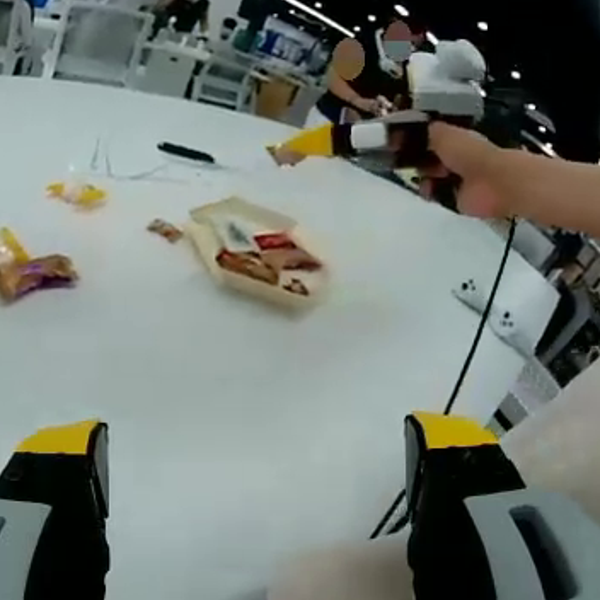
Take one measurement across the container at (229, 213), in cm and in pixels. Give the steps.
Physical size ≈ 21.1 cm
Opposite edges: (187, 223), (326, 280)
Size in pixels = √((326 - 187)² + (280 - 223)²) = 150 px
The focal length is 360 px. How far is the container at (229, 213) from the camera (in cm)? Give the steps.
Distance = focal length · physical size / size in pixels = 360 · 21.1 / 150 = 50.6 cm
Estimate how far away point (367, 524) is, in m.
0.231
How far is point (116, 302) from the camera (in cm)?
33.7
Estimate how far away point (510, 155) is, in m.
0.238
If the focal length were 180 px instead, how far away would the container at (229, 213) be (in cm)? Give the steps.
Distance = focal length · physical size / size in pixels = 180 · 21.1 / 150 = 25.3 cm
